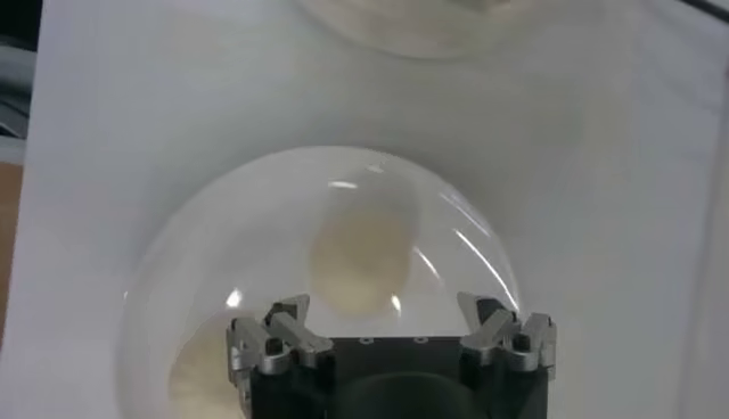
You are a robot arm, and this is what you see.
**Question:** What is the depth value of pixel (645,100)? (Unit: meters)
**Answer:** ~0.352 m.

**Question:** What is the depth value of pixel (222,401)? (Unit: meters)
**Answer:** ~0.296 m.

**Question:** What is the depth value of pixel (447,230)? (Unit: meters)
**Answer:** ~0.311 m.

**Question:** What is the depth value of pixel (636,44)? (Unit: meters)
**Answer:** ~0.348 m.

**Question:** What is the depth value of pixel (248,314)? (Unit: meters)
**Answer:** ~0.297 m.

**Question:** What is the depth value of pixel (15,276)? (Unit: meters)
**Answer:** ~0.273 m.

